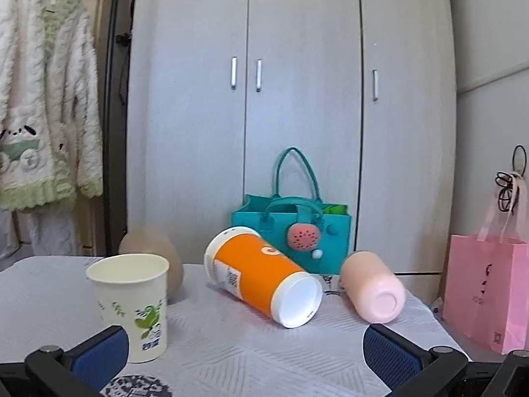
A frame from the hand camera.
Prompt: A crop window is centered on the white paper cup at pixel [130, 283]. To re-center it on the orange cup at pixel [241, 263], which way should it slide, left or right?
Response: right

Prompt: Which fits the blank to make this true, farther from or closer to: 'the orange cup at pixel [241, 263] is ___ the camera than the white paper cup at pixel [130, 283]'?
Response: farther from

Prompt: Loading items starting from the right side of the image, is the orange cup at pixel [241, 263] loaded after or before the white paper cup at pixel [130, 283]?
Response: before

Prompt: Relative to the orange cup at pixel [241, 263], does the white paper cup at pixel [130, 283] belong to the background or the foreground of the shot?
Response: the foreground

